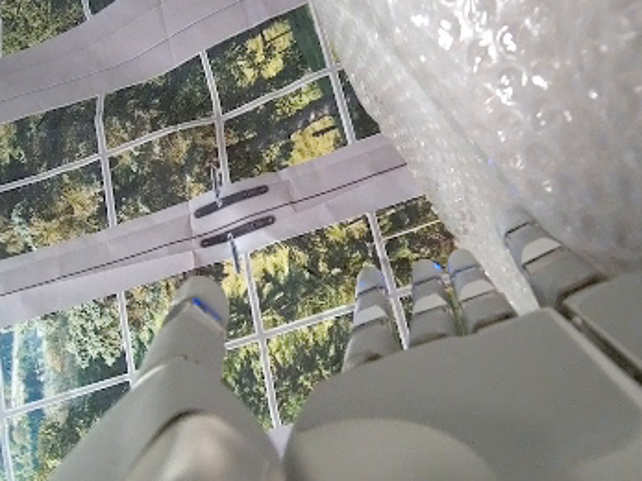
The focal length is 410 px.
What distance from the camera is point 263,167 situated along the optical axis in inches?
25.16

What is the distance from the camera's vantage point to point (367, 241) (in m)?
0.582

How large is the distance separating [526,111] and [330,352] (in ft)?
1.602

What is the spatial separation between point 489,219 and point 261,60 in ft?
1.765

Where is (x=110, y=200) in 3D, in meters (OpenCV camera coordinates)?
(-0.335, -0.060, 0.682)

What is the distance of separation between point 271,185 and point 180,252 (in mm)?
168

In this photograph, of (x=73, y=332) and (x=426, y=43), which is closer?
(x=426, y=43)

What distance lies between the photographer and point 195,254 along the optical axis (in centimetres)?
64.0

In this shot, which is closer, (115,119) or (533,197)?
(533,197)

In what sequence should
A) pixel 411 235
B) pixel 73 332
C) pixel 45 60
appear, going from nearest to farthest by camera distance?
1. pixel 411 235
2. pixel 73 332
3. pixel 45 60

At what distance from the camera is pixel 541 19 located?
9.5 centimetres

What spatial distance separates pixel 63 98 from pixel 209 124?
285 millimetres

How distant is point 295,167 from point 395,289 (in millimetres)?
226

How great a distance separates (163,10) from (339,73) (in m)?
0.342

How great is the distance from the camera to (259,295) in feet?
1.998

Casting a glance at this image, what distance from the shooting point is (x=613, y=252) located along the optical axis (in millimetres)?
113

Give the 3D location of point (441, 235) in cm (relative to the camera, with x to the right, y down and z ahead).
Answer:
(16.9, -0.7, 56.2)

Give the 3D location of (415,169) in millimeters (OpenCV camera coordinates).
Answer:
(70, -48, 296)

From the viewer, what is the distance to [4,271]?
67.8cm

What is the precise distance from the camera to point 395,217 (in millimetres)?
580

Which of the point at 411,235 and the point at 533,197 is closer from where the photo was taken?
the point at 533,197

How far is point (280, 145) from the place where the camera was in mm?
641

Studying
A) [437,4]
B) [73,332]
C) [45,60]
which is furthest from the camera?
[45,60]
